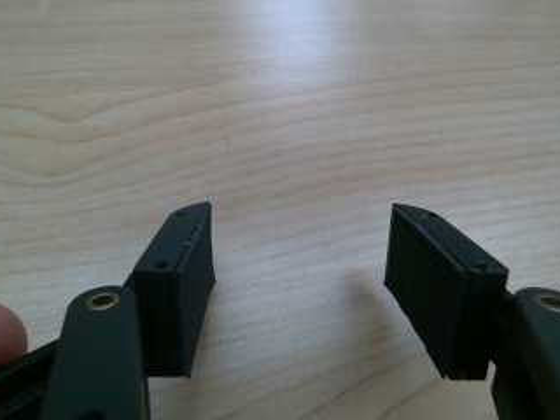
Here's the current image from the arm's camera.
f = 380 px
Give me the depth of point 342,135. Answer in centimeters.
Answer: Estimated at 14.5 cm.
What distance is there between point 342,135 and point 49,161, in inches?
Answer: Straight line: 4.2 in.
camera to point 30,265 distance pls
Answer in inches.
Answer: Approximately 4.3 in.
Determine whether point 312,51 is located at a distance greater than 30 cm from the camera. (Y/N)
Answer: N
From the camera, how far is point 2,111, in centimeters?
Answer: Somewhere near 13.8 cm.
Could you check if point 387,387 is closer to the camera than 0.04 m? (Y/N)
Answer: N
